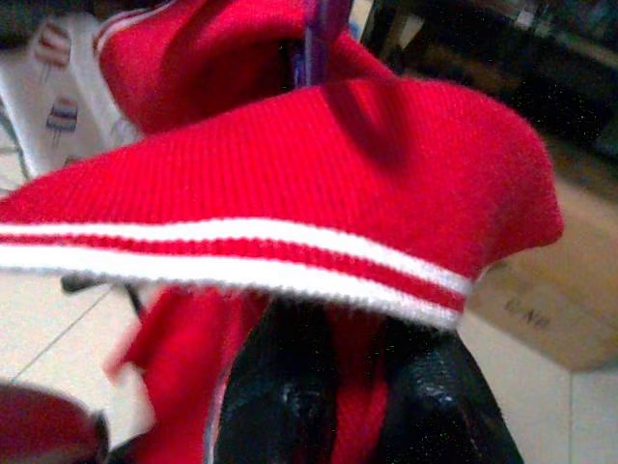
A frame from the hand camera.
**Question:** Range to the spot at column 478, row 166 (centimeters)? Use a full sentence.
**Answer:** The spot at column 478, row 166 appears at a camera distance of 6.5 cm.

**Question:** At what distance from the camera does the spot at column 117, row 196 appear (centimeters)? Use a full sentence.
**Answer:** The spot at column 117, row 196 sits 5.5 cm from the camera.

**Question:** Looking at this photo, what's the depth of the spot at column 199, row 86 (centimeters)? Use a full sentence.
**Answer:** The distance from the camera to the spot at column 199, row 86 is 9.2 cm.

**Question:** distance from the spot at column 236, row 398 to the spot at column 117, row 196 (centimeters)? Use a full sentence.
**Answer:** The spot at column 236, row 398 and the spot at column 117, row 196 sit about 3.5 cm from each other.

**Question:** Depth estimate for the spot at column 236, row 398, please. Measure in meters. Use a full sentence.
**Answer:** The camera sees the spot at column 236, row 398 at a depth of 0.060 m.

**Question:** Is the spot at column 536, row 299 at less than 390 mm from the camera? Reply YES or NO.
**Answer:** NO

